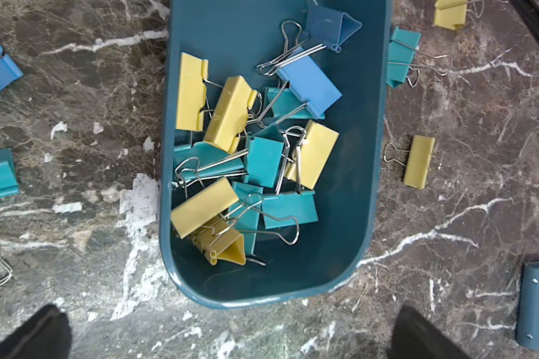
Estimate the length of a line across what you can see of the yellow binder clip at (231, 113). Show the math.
Physical size ~ 5.1 cm
Opposite edges: (218, 147), (245, 80)
Apparent size = sqrt((245 - 218)**2 + (147 - 80)**2) = 72 px
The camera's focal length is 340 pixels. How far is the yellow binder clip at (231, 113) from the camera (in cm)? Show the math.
Depth = focal length * physical size / apparent size = 340 * 5.1 / 72 = 24.1 cm
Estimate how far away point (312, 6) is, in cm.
29.1
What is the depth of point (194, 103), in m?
0.245
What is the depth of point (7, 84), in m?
0.203
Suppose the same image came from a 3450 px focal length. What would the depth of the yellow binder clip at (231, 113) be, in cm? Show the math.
Depth = focal length * physical size / apparent size = 3450 * 5.1 / 72 = 244.4 cm
